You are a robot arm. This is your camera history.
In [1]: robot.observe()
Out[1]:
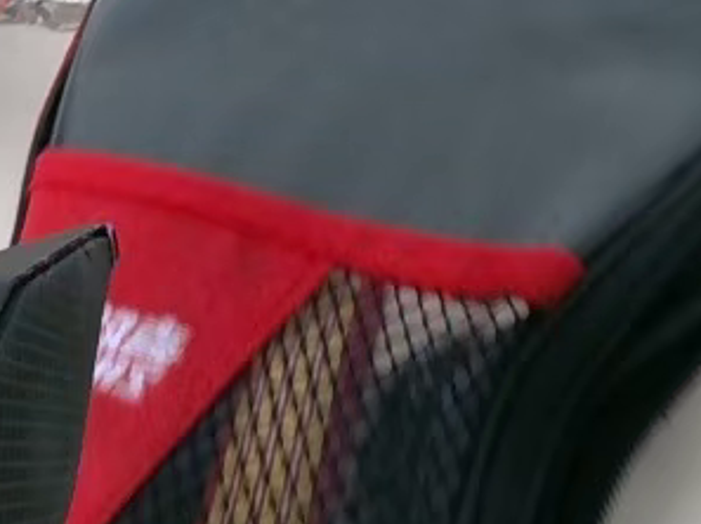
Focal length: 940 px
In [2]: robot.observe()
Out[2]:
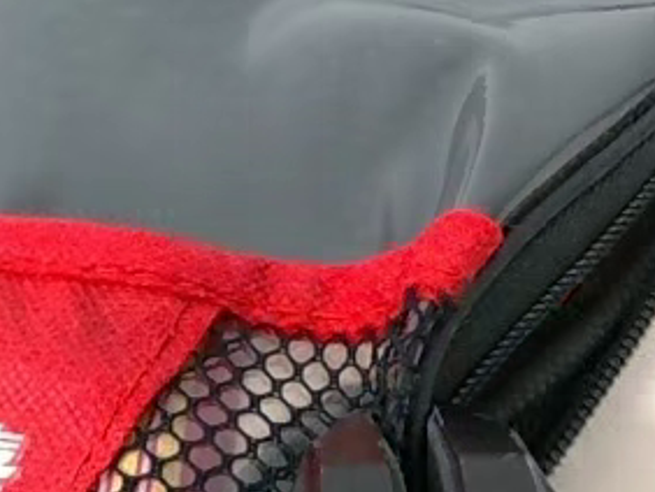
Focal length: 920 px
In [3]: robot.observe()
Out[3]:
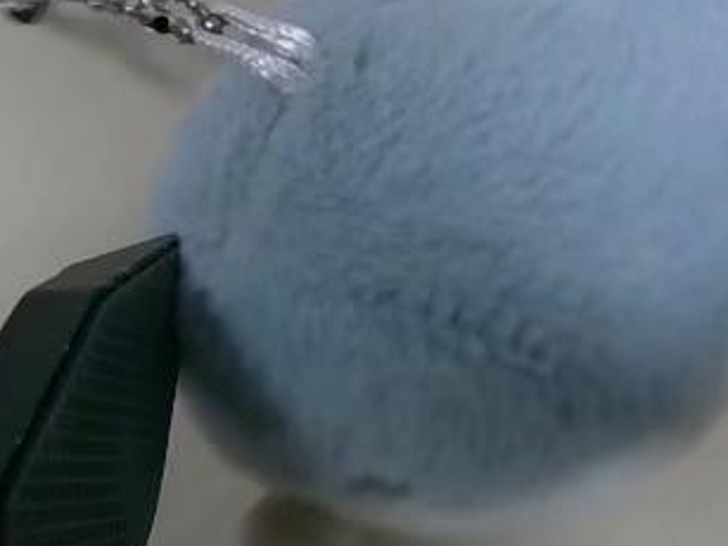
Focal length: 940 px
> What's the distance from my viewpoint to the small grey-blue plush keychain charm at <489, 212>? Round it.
The small grey-blue plush keychain charm at <489, 212> sits about 8 cm away.
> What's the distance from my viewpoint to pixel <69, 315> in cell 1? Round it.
9 cm.
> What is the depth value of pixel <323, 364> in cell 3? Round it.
Roughly 9 cm.
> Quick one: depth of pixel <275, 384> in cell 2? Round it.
Looks like 10 cm.
